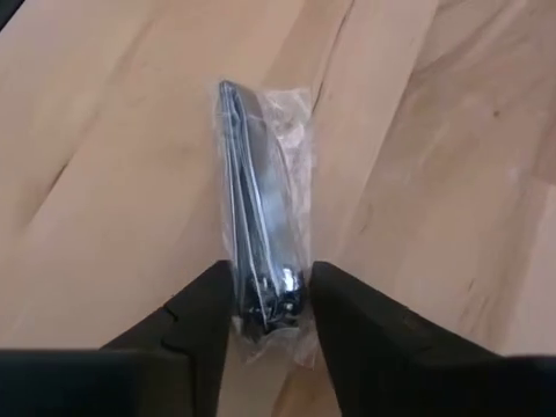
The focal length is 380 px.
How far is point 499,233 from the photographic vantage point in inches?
4.23

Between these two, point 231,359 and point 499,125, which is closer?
point 231,359

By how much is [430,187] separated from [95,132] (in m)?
0.099

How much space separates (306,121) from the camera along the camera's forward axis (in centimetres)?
11.1

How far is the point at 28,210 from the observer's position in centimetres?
10.2

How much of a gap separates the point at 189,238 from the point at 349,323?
1.87 inches

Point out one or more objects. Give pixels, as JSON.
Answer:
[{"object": "clear-wrapped packet", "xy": [260, 184]}]

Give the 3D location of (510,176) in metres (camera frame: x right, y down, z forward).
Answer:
(0.065, -0.009, 0.112)

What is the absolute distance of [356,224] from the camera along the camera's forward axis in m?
0.106

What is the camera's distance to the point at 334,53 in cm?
12.0

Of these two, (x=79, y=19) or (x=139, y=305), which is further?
(x=79, y=19)

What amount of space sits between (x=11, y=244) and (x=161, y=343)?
0.071m

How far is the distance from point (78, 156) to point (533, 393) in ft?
0.372

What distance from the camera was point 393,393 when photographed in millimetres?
65

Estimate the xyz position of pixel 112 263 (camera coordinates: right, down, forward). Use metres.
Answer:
(-0.045, 0.015, 0.099)

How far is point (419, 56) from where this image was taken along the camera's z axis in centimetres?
12.1

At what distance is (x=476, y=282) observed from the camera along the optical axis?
0.104 metres
